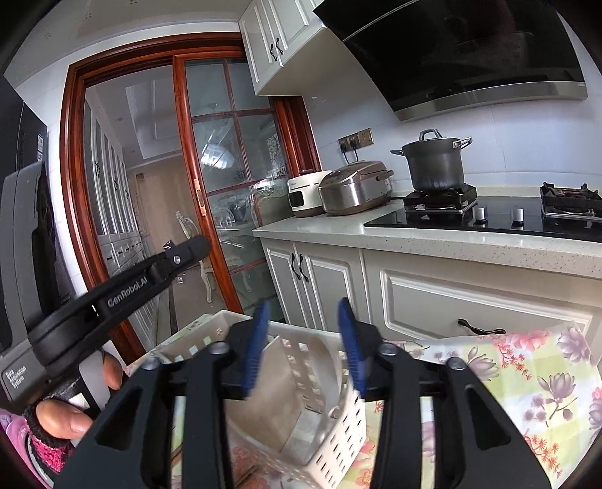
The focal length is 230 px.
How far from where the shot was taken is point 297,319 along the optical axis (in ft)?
4.159

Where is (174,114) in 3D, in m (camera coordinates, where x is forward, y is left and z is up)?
(2.937, 2.116, 2.207)

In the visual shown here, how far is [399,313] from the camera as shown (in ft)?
2.018

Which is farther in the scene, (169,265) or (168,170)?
(168,170)

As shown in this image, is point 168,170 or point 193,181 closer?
point 193,181

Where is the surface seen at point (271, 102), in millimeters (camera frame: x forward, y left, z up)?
(1428, 225, 1050)

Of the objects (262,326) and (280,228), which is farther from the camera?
(280,228)

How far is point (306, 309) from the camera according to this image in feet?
3.693

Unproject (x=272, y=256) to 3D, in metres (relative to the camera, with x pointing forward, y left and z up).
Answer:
(1.235, 0.158, -0.041)

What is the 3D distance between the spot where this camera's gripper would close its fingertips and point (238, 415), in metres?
0.097

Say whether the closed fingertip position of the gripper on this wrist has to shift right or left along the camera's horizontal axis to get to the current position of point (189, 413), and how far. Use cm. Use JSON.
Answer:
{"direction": "left", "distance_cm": 3.2}

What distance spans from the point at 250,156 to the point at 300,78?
60.2cm

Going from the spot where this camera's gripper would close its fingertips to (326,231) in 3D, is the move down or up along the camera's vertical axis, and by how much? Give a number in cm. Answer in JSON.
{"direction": "up", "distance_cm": 9.1}

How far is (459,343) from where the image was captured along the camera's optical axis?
0.258 meters

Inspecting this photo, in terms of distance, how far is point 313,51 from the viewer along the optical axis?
809mm

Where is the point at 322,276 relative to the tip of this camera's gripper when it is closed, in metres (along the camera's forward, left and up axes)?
(0.771, -0.075, -0.071)

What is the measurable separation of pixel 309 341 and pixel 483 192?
0.965 m

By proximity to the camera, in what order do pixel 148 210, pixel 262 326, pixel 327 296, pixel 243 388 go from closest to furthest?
pixel 243 388 → pixel 262 326 → pixel 327 296 → pixel 148 210

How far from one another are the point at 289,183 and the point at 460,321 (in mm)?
1059

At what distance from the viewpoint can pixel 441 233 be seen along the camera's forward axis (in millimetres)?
447

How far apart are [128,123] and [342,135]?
2906 mm

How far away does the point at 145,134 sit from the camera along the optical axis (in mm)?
2877

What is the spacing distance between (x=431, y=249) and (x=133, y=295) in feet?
1.638

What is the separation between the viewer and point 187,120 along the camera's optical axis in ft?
3.623

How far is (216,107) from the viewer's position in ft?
4.051

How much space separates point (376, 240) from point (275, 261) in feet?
2.425

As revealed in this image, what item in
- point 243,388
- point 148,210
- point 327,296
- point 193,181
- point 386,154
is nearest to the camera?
point 243,388
